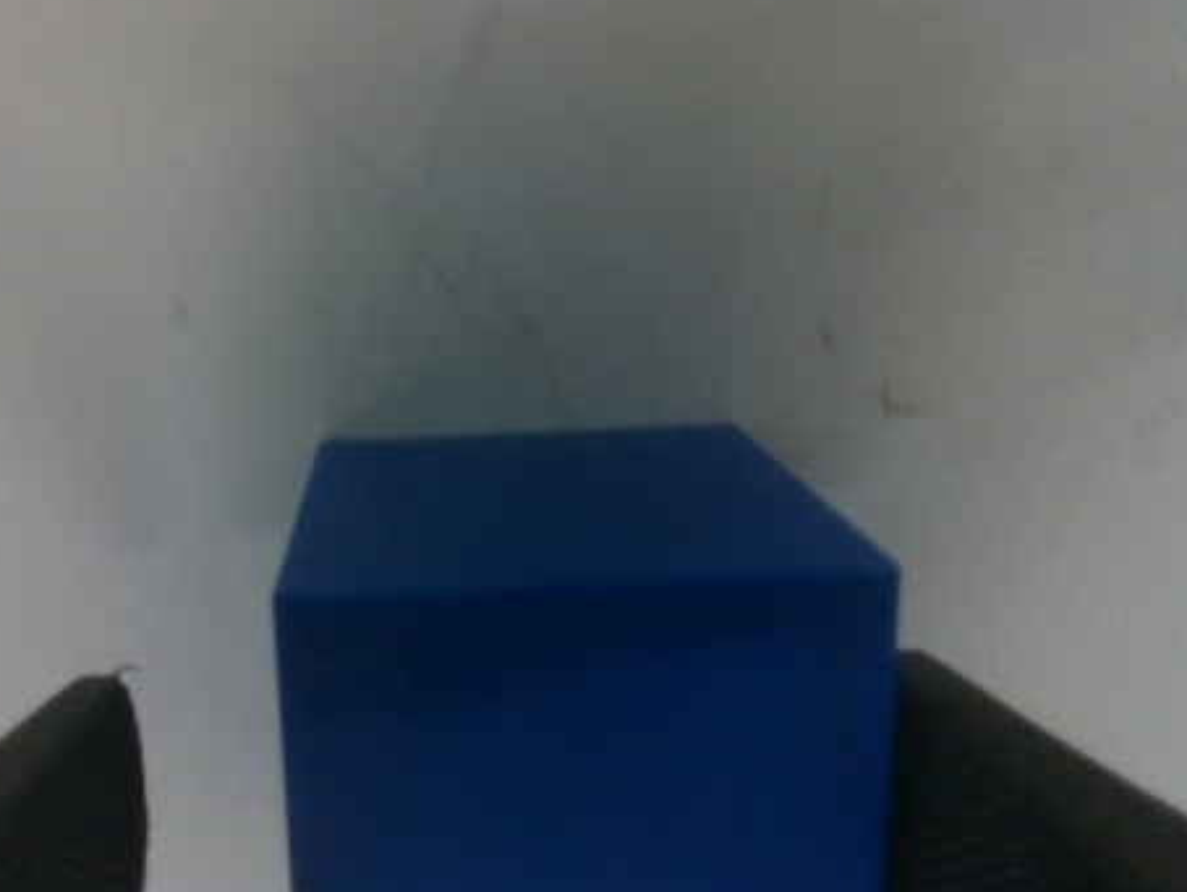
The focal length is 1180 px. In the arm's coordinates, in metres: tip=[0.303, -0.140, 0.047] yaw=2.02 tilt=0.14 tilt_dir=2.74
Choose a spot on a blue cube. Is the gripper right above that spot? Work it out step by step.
Blue cube: at (579, 670)
Where the gripper would land: (498, 759)
Offset right in the image ~ 0.005 m
Offset up in the image ~ 0.018 m
Image right, in the arm's axes = (cos(yaw), sin(yaw)) = (cos(2.02), sin(2.02)) = (-0.434, 0.901)
Image up, in the arm's axes = (-sin(yaw), cos(yaw)) = (-0.901, -0.434)
Move = offset right * image right + offset up * image up = 0.005 * (-0.434, 0.901) + 0.018 * (-0.901, -0.434) = (-0.018, -0.003) m
Goal = tip + move = (0.303, -0.140) + (-0.018, -0.003) = (0.285, -0.143) m
Distance to move = sqrt((-0.018)**2 + (-0.003)**2) = 0.018 m
Lined up (within 0.02 m)? 0.018 < 0.02, so yes
